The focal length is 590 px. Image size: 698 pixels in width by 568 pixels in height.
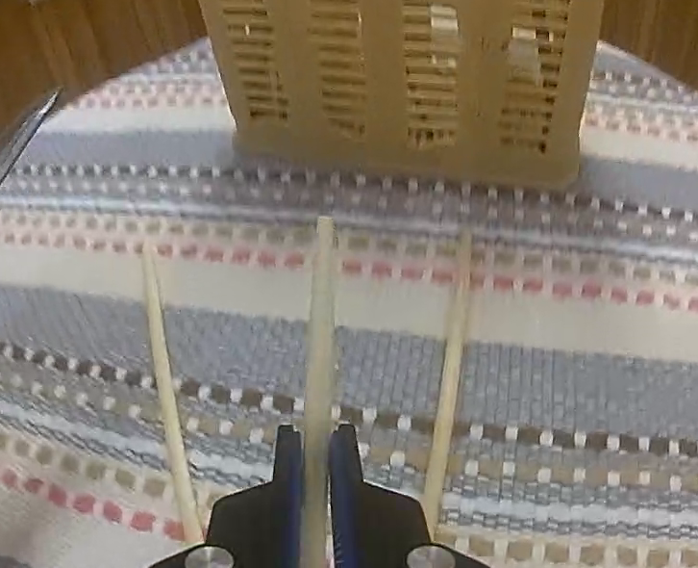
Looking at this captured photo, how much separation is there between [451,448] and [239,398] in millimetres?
82

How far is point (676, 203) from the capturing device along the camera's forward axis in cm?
27.1

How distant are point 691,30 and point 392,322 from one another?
44.92 inches

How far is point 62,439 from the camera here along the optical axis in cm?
21.5

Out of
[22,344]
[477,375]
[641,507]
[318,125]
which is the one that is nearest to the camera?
[641,507]

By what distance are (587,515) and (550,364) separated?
6.2 cm

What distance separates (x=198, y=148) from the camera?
32.7 centimetres

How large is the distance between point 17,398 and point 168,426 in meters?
0.08

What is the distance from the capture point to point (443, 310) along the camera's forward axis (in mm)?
241

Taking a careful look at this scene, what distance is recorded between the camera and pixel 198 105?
35.6cm

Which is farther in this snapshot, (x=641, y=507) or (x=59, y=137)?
(x=59, y=137)

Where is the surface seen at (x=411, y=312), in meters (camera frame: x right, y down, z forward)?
(0.025, 0.012, 0.242)

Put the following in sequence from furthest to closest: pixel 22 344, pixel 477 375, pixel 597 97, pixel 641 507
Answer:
pixel 597 97, pixel 22 344, pixel 477 375, pixel 641 507

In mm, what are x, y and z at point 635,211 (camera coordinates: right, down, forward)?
(143, -37, 269)

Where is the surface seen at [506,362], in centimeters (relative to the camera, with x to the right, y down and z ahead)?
(6.1, 3.0, 22.3)

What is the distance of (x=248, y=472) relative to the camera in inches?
7.97

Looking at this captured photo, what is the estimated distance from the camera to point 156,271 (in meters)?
0.27

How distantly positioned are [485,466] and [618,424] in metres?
0.06

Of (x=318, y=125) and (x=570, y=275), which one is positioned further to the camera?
(x=318, y=125)

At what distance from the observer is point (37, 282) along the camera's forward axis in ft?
0.89

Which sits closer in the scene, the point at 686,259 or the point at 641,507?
the point at 641,507

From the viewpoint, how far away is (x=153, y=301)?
25.7 centimetres

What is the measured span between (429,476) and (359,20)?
0.18 metres
